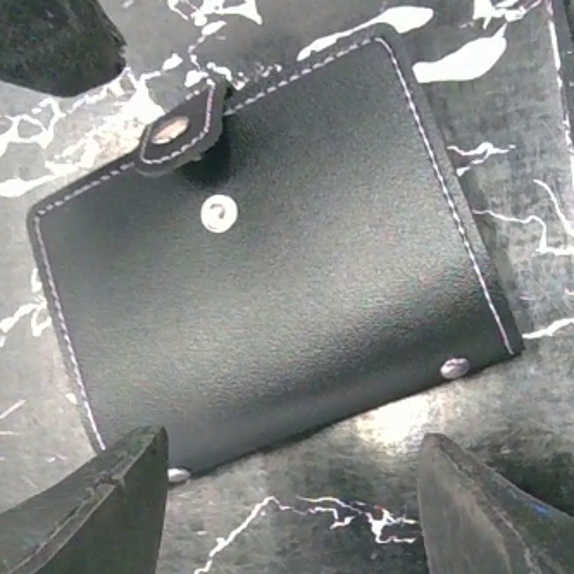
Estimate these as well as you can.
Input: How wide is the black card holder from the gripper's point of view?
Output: approx. 10.4 cm
